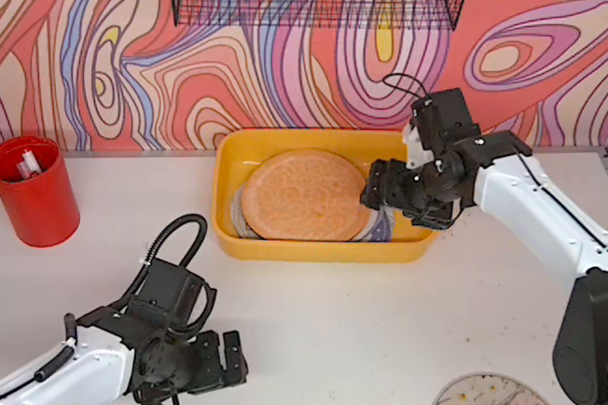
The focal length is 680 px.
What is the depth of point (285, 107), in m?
1.203
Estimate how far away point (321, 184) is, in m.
1.142
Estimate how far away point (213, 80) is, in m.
1.156
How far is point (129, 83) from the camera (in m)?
1.159
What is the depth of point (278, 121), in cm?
122.2
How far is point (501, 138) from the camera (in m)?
0.738
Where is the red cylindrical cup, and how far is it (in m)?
(33, 176), 1.020 m
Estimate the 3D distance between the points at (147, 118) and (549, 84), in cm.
69.4
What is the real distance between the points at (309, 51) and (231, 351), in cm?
53.5
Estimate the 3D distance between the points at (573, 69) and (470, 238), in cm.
33.3
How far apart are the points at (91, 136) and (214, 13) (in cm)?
33.7
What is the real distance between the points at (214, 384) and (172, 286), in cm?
14.6
